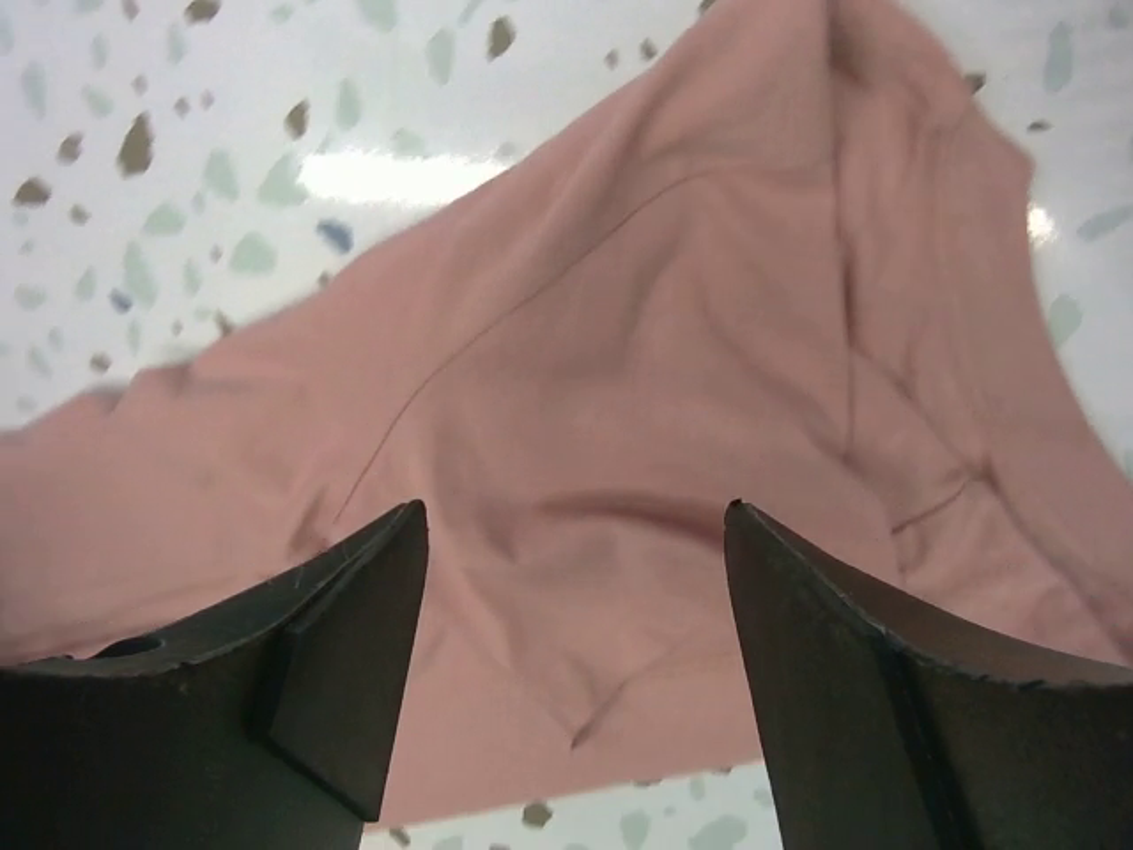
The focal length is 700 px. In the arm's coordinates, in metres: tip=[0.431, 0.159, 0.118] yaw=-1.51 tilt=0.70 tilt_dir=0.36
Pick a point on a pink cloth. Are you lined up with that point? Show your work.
Pink cloth: pixel (749, 287)
Where the gripper would land if lowered vertically: (647, 423)
Error right in the image ≈ 0.033 m
Error up in the image ≈ 0.048 m
Image right, in the arm's axes = (cos(yaw), sin(yaw)) = (cos(-1.51), sin(-1.51)) = (0.061, -0.998)
Image up, in the arm's axes = (-sin(yaw), cos(yaw)) = (0.998, 0.061)
Move = error right * image right + error up * image up = 0.033 * (0.061, -0.998) + 0.048 * (0.998, 0.061) = (0.050, -0.030) m
Goal = tip + move = (0.431, 0.159) + (0.050, -0.030) = (0.481, 0.129) m
Distance to move = sqrt(0.050^2 + (-0.030)^2) = 0.058 m
Lined up (within 0.02 m)? 0.058 >= 0.02, so no
